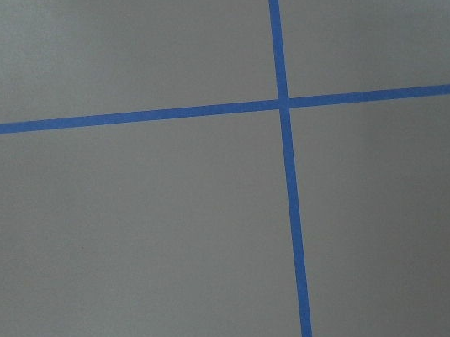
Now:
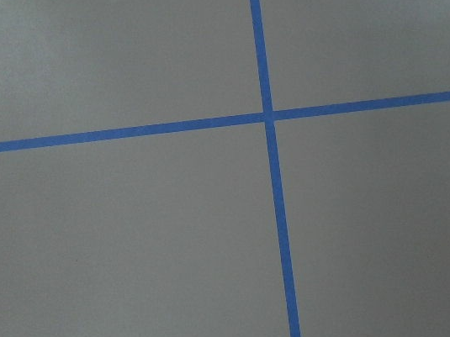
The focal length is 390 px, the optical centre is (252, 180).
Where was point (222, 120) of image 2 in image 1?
[235, 106]
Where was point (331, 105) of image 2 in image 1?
[349, 93]
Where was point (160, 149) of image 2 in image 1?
[170, 134]
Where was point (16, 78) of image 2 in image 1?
[22, 57]
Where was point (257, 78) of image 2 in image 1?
[273, 63]
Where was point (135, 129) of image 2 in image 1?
[144, 114]
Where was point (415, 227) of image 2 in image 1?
[432, 221]
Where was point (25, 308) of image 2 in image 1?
[28, 295]
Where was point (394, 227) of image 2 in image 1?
[410, 221]
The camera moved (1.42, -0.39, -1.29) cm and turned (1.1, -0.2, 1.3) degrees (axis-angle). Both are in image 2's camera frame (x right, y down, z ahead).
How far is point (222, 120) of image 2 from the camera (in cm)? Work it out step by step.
Same point in image 1: (235, 106)
Lens distortion: small
Without the rotation = (235, 106) rotated by (-1.1, 0.2, -1.3) degrees = (235, 114)
Parallax in x = 235 - 222 = 13 px
Pixels from centre = 235 - 252 = -17 px
Depth = (focal length * move right - pixels from centre * move ahead) / parallax = (390 * 1.42 - (-17) * (-1.29)) / 13 = (553.8 - 21.93) / 13 = 531.87 / 13 = 40.9 cm
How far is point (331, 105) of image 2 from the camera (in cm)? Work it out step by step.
Same point in image 1: (349, 93)
Lens distortion: small
Without the rotation = (349, 93) rotated by (-1.1, 0.2, -1.3) degrees = (348, 99)
Parallax in x = 348 - 331 = 17 px
Pixels from centre = 348 - 252 = 96 px
Depth = (focal length * move right - pixels from centre * move ahead) / parallax = (390 * 1.42 - 96 * (-1.29)) / 17 = (553.8 - (-123.84)) / 17 = 677.64 / 17 = 39.9 cm
